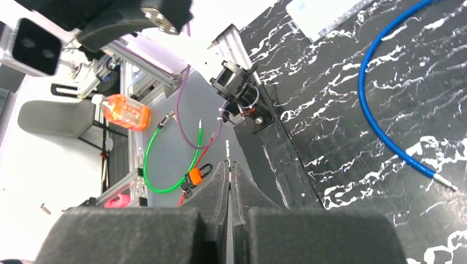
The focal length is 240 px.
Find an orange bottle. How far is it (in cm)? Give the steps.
Location: (127, 113)
Edges: (116, 123), (126, 96)
Apparent size = √((126 - 116)² + (123 - 96)²) = 29 px
Actual size ≈ 10.2 cm
Depth = focal length · actual size / apparent size = 240 · 10.2 / 29 = 84.4 cm
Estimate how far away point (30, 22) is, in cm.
21.3
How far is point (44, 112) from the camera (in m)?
2.192
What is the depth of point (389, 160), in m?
0.419
